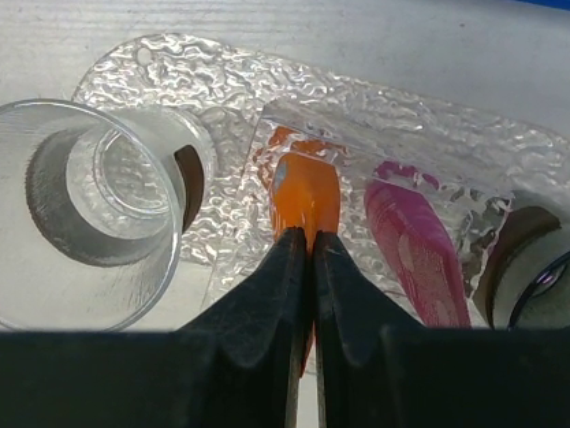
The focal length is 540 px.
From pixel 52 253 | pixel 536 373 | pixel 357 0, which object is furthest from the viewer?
pixel 357 0

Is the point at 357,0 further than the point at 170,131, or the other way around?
the point at 357,0

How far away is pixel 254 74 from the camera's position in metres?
0.273

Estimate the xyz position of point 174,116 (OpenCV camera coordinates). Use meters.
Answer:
(-0.056, -0.050, 0.276)

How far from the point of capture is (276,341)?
0.250 feet

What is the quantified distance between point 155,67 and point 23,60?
0.068 meters

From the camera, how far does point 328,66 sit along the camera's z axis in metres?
0.270

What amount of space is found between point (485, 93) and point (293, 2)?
0.109 metres

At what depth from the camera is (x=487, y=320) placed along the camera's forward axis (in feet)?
0.711

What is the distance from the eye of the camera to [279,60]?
0.887ft

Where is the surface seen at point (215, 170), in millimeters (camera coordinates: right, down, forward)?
(-36, -23, 286)

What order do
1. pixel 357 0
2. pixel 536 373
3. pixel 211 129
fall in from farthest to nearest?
pixel 211 129
pixel 357 0
pixel 536 373

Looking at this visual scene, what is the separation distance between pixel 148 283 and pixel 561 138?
21.8 cm

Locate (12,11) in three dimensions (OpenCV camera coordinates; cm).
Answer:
(-13.8, -10.3, 27.2)

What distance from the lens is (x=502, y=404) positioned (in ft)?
0.101

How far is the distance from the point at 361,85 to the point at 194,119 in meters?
0.088

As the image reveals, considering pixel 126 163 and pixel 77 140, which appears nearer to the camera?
pixel 77 140

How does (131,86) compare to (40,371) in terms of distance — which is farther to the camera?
(131,86)

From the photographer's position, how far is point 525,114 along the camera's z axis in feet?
0.888

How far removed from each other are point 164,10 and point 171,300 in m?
0.156

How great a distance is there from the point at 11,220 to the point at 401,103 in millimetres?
185

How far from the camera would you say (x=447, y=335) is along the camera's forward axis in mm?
34

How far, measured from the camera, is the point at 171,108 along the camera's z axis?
0.279 meters
